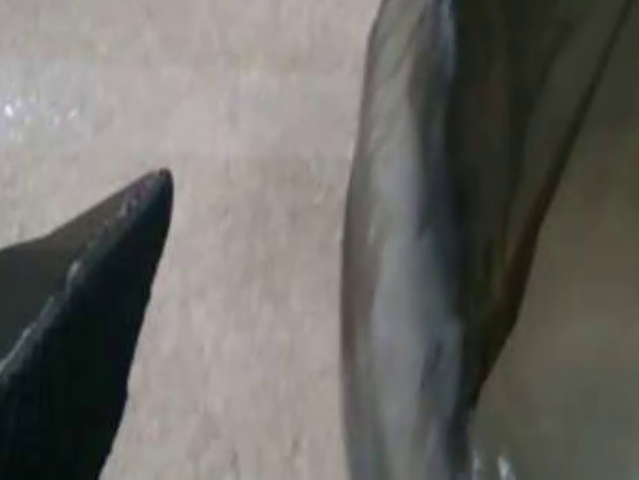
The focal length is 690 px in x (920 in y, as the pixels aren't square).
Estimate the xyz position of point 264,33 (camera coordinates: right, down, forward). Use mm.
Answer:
(-29, -85, 384)

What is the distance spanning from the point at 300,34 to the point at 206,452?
0.17 m

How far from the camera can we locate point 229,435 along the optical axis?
0.31 meters

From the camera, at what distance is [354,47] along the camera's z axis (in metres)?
0.38

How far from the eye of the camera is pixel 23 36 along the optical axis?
38.6 centimetres

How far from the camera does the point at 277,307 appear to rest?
328 millimetres

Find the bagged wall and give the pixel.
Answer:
[409,146]

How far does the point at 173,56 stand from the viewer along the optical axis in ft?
1.24

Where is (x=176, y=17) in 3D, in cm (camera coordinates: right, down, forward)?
(-7.7, -9.2, 38.7)

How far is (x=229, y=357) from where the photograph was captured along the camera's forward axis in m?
0.32

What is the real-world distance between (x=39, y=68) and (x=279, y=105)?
0.418ft

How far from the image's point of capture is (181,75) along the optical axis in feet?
1.23

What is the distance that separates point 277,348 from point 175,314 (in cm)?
4.9

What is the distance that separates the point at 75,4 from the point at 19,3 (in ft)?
0.10

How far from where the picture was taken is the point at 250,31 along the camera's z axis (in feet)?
1.26
